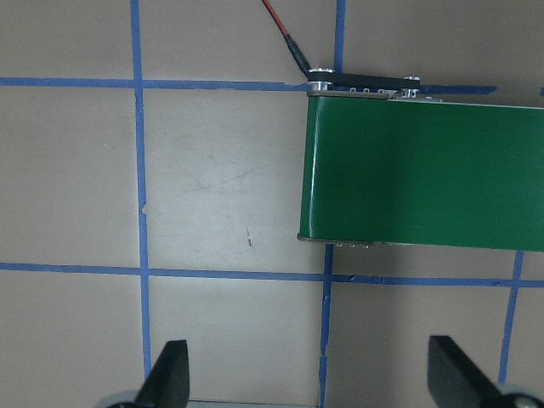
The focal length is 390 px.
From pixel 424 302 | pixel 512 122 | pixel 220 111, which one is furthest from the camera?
pixel 424 302

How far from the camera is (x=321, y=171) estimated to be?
414 millimetres

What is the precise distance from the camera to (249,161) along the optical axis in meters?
0.49

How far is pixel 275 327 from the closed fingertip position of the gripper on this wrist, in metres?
0.38

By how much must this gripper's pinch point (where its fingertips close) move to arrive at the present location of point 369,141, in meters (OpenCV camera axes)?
(0.086, -0.124, 0.247)

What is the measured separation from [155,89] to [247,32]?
0.13 metres

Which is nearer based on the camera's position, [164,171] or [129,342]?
[164,171]

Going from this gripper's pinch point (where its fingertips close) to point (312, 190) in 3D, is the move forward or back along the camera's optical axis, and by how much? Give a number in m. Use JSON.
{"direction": "forward", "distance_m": 0.257}

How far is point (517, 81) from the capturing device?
0.46m

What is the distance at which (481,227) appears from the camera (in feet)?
1.38

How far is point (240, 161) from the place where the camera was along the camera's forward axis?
48.6 centimetres

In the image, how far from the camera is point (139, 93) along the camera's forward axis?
0.47 metres

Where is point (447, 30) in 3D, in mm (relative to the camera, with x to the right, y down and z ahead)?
(199, -201, 451)

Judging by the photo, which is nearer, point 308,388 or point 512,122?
point 512,122

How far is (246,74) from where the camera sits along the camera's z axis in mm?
467

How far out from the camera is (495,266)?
50.0 cm

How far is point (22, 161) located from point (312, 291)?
403 mm

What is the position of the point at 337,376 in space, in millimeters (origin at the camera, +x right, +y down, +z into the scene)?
(87, 233, 537)

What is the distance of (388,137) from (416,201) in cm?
7.3

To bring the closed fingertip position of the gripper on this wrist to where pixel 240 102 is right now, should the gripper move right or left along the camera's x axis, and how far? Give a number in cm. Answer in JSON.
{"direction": "left", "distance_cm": 5.2}

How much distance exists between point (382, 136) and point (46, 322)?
1.633ft

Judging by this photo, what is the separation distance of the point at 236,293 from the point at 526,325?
38.2 cm

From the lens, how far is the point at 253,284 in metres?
0.52

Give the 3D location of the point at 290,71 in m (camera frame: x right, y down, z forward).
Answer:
(0.019, -0.158, 0.465)

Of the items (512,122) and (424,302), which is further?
(424,302)

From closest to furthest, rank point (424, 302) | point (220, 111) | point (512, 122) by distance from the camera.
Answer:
point (512, 122) → point (220, 111) → point (424, 302)

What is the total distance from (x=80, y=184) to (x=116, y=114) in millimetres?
102
